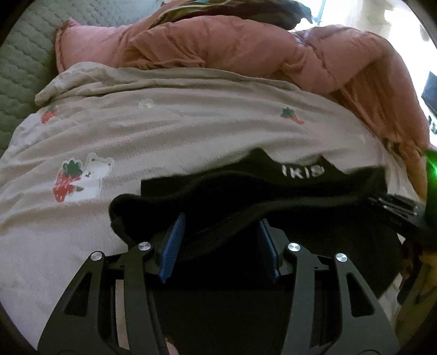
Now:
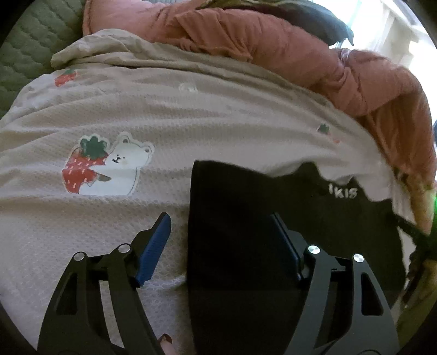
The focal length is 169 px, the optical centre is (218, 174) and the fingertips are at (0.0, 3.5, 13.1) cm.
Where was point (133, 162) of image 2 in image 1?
[98, 174]
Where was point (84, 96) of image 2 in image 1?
[63, 129]
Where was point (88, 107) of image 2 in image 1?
[66, 137]
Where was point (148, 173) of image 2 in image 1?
[107, 181]
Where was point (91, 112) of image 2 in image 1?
[69, 141]
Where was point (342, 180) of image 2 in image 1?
[306, 160]
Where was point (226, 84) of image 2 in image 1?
[182, 92]
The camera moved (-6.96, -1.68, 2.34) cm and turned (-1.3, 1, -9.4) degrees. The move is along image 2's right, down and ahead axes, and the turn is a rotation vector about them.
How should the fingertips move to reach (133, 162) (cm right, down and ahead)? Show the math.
Match in image 1: (98, 174)
Lens distortion: too large to triangulate
Depth: about 14.8 cm
Right of the camera: about -8.2 cm
Down from the camera: about -1.1 cm
From the fingertips = (right, down, depth) - fingertips = (-8.2, -1.1, 14.8) - (0.0, 3.5, 13.1) = (-8.2, -4.6, 1.7) cm
Between the fingers? no
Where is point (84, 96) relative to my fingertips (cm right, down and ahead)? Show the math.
Match in image 1: (63, 129)
Lens distortion: too large to triangulate
Depth: about 16.8 cm
Right of the camera: about -19.6 cm
Down from the camera: about -11.3 cm
From the fingertips = (right, down, depth) - fingertips = (-19.6, -11.3, 16.8) - (0.0, 3.5, 13.1) = (-19.6, -14.8, 3.7) cm
Between the fingers? no
